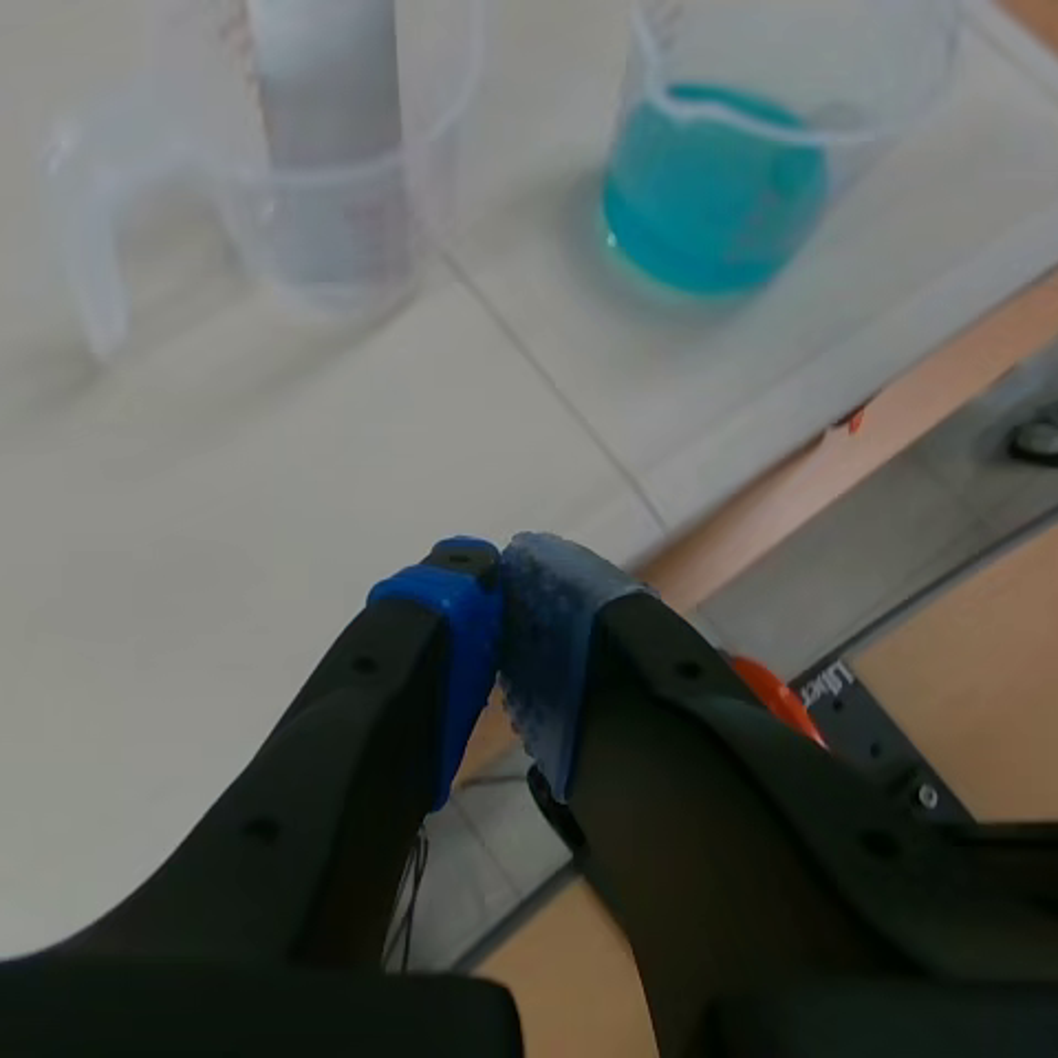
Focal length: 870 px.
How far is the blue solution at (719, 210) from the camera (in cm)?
29.0
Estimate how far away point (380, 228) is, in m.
0.269
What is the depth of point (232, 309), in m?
0.309
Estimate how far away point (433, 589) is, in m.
0.104
